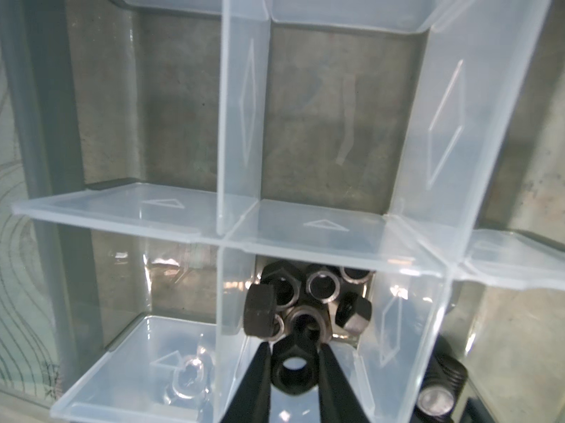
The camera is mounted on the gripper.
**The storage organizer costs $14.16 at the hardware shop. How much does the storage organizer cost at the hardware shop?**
The storage organizer costs $14.16.

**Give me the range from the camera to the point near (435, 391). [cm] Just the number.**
9.0

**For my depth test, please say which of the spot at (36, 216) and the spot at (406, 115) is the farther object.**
spot at (406, 115)

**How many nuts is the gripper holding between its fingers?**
The gripper is holding one nut.

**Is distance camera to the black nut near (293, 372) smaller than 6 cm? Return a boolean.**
False

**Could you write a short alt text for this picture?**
A dark gripper holds a nut above a clear divided box with more metal hardware inside.

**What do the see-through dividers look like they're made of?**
Clear plastic

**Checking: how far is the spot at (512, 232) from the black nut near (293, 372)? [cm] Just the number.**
12.0

